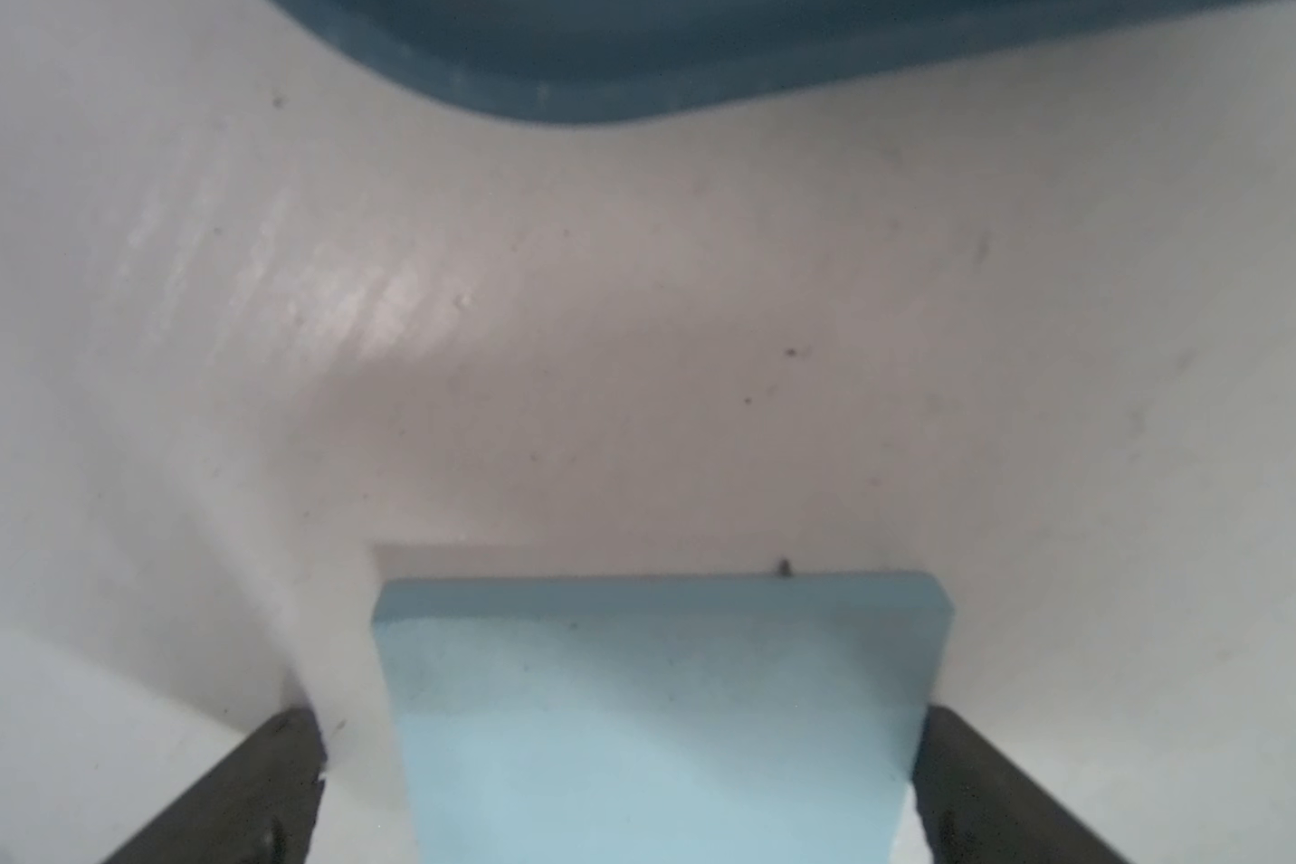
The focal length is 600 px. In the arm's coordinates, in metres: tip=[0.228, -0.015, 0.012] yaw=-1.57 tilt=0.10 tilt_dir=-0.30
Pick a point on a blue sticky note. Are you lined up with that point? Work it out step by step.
Blue sticky note: at (658, 641)
Where the gripper would land: (587, 726)
Offset right in the picture ≈ 0.010 m
Offset up in the picture ≈ 0.018 m
Picture right, in the arm's axes = (cos(yaw), sin(yaw)) = (cos(-1.57), sin(-1.57)) = (0.001, -1.000)
Picture up, in the arm's axes = (-sin(yaw), cos(yaw)) = (1.000, 0.001)
Move = offset right × picture right + offset up × picture up = 0.010 × (0.001, -1.000) + 0.018 × (1.000, 0.001) = (0.018, -0.010) m
Target = tip + move = (0.228, -0.015) + (0.018, -0.010) = (0.246, -0.025) m
Length of the move = √(0.018² + (-0.010)²) = 0.021 m
Lined up (within 0.02 m)? 0.021 ≥ 0.02, so no
